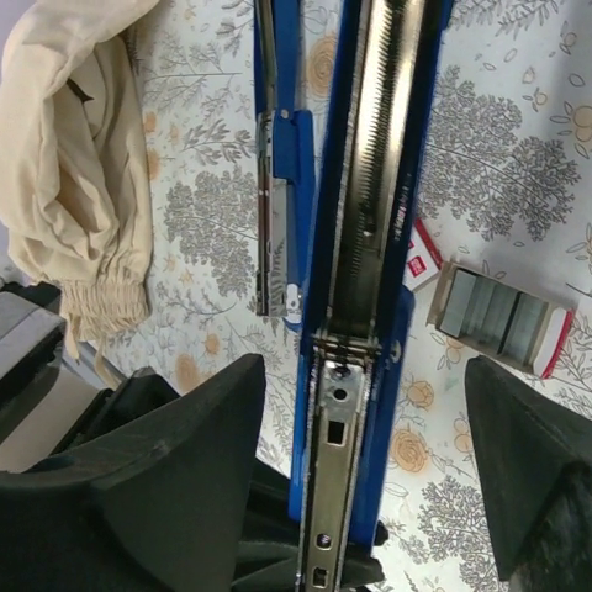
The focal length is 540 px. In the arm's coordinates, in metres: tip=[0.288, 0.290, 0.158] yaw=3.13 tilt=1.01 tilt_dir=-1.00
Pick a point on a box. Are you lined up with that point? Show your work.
Box: at (509, 323)
Where the gripper would land if it went straight down: (364, 367)
Offset right in the image ≈ -0.028 m, ignoring height (the point only appears right of the landing spot because of the viewpoint)
Offset up in the image ≈ -0.004 m
Image right, in the arm's axes = (cos(yaw), sin(yaw)) = (cos(3.13), sin(3.13)) = (-1.000, 0.012)
Image up, in the arm's axes = (-sin(yaw), cos(yaw)) = (-0.012, -1.000)
Move = offset right × image right + offset up × image up = -0.028 × (-1.000, 0.012) + (-0.004) × (-0.012, -1.000) = (0.028, 0.004) m
Goal = tip + move = (0.288, 0.290) + (0.028, 0.004) = (0.316, 0.294) m
Length of the move = √(0.028² + 0.004²) = 0.028 m
Lined up (within 0.02 m)? 0.028 ≥ 0.02, so no
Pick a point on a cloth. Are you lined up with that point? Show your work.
Cloth: at (67, 142)
Where the gripper would land if it went straight down: (364, 367)
Offset right in the image ≈ -0.409 m
Offset up in the image ≈ 0.129 m
Image right, in the arm's axes = (cos(yaw), sin(yaw)) = (cos(3.13), sin(3.13)) = (-1.000, 0.012)
Image up, in the arm's axes = (-sin(yaw), cos(yaw)) = (-0.012, -1.000)
Move = offset right × image right + offset up × image up = -0.409 × (-1.000, 0.012) + 0.129 × (-0.012, -1.000) = (0.407, -0.134) m
Goal = tip + move = (0.288, 0.290) + (0.407, -0.134) = (0.695, 0.156) m
Length of the move = √(0.407² + (-0.134)²) = 0.428 m
Lined up (within 0.02 m)? 0.428 ≥ 0.02, so no
